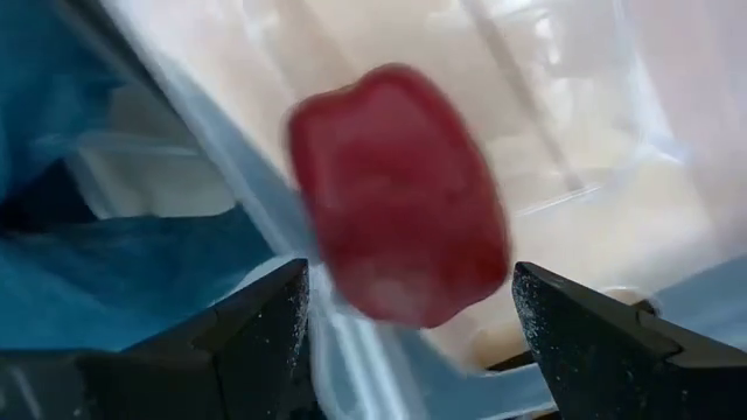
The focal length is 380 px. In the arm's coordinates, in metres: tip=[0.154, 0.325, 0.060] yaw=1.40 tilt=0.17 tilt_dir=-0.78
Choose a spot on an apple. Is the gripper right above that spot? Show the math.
Apple: at (397, 191)
Where the gripper would land: (415, 276)
Gap right in the image ≈ -0.006 m
Gap up in the image ≈ 0.025 m
Image right, in the arm's axes = (cos(yaw), sin(yaw)) = (cos(1.40), sin(1.40)) = (0.170, 0.985)
Image up, in the arm's axes = (-sin(yaw), cos(yaw)) = (-0.985, 0.170)
Move = gap right · image right + gap up · image up = -0.006 · (0.170, 0.985) + 0.025 · (-0.985, 0.170) = (-0.026, -0.002) m
New position = tip + move = (0.154, 0.325) + (-0.026, -0.002) = (0.128, 0.323) m
Distance to move = √((-0.026)² + (-0.002)²) = 0.026 m
Lined up (within 0.02 m)? 0.026 ≥ 0.02, so no
